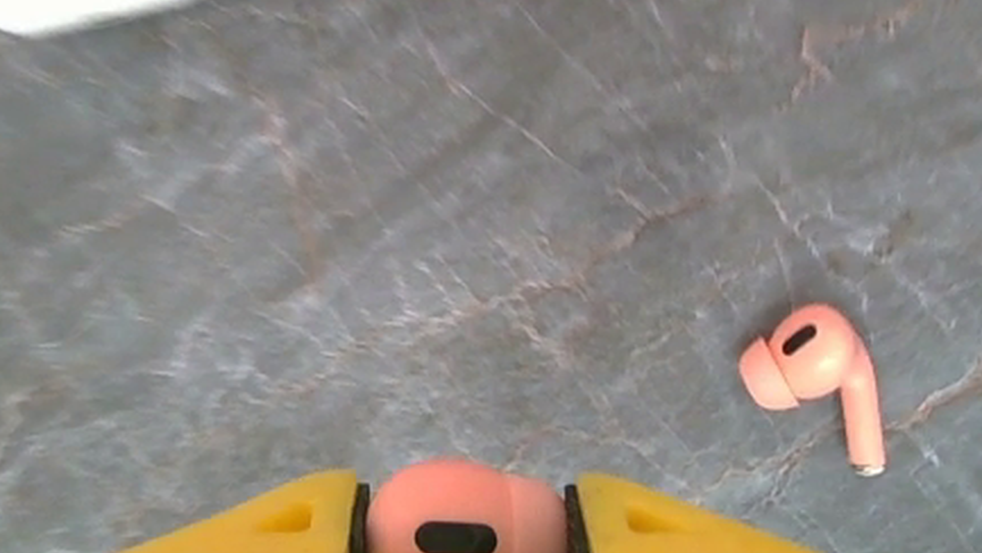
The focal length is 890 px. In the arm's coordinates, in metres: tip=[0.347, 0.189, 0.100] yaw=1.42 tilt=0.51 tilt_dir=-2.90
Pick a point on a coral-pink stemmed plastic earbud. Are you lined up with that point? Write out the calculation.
Coral-pink stemmed plastic earbud: pixel (468, 538)
Going straight down, the gripper lands at: (477, 518)
Offset right in the picture ≈ 0.003 m
Offset up in the picture ≈ 0.002 m
Picture right, in the arm's axes = (cos(yaw), sin(yaw)) = (cos(1.42), sin(1.42)) = (0.150, 0.989)
Picture up, in the arm's axes = (-sin(yaw), cos(yaw)) = (-0.989, 0.150)
Move = offset right * picture right + offset up * picture up = 0.003 * (0.150, 0.989) + 0.002 * (-0.989, 0.150) = (-0.002, 0.003) m
New position = tip + move = (0.347, 0.189) + (-0.002, 0.003) = (0.345, 0.192) m
Length of the move = sqrt((-0.002)^2 + 0.003^2) = 0.004 m
Lined up (within 0.02 m)? 0.004 < 0.02, so yes
